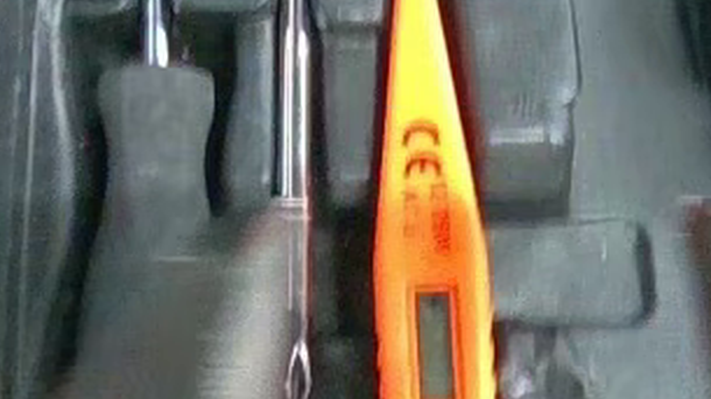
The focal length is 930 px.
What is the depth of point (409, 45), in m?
0.15
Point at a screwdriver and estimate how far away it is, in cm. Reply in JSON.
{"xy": [432, 278], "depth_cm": 13.6}
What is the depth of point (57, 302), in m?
0.12
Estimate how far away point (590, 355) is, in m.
0.14
